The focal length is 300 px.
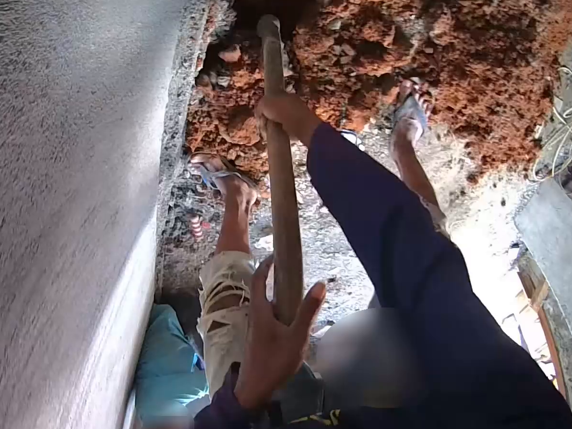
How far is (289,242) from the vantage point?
34.4 cm

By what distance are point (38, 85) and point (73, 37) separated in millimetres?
57

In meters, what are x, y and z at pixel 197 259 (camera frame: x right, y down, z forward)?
(-0.358, 0.191, 1.173)

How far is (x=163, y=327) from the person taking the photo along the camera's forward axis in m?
1.119

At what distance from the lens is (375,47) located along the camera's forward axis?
654mm

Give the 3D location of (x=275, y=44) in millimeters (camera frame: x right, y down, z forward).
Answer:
(-15, -361, 557)

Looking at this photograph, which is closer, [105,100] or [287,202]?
[105,100]

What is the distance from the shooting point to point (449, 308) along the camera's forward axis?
0.214 metres

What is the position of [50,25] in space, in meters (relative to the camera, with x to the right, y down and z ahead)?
(-0.168, -0.135, 0.128)

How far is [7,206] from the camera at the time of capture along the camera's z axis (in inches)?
5.84

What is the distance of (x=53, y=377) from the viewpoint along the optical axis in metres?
0.260

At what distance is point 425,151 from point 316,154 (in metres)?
0.629

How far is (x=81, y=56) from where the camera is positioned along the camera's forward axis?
0.191 metres

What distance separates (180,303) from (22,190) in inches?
50.20

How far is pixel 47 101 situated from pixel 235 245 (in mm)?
604

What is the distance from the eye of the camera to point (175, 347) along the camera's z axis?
3.603 ft

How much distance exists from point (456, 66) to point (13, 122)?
86.8cm

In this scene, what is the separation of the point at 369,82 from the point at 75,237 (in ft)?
2.307

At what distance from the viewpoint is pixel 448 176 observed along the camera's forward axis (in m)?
0.948
